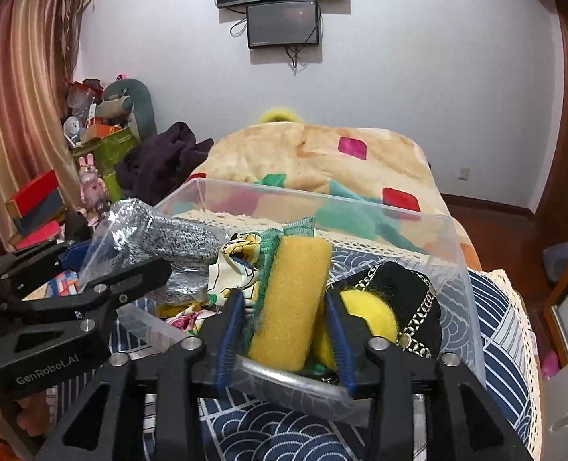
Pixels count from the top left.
> If I drew a straight line from point 435,334 to the yellow sponge near 290,300, how long would it be?
The distance is about 9.9 cm.
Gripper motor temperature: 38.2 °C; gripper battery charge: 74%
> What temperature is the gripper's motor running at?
38.2 °C
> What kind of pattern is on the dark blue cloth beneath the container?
It has white curved lines forming a wave-like pattern of arcs and swirls.
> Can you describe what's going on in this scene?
A black gripper with blue-lined fingers is reaching into a clear plastic bin that holds a yellow sponge, a crinkled silver package, a black item with a chain and other odds and ends. The bin sits on a patterned cloth, with a colourful cover behind it. In the background there are a plain pale wall, a curtain and a cluttered pile of belongings.
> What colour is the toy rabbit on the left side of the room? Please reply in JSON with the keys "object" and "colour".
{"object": "toy rabbit", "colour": "pink"}
